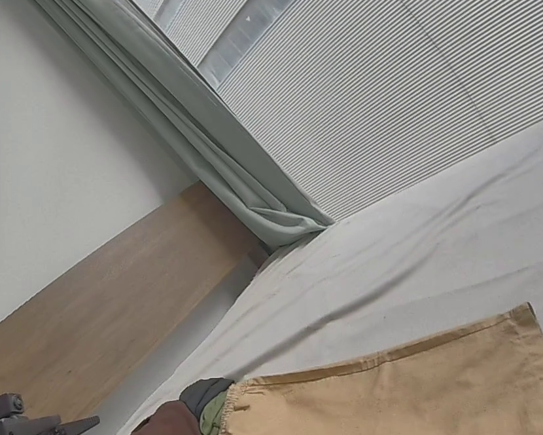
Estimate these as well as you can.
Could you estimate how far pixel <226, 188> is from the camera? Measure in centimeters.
around 139.5 cm

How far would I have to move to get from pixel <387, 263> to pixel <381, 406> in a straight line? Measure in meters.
around 0.394 m

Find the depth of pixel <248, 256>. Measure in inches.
around 59.5 in

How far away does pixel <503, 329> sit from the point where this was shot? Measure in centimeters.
around 33.9 cm

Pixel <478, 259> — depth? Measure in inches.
around 20.1 in

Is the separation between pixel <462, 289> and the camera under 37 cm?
nope

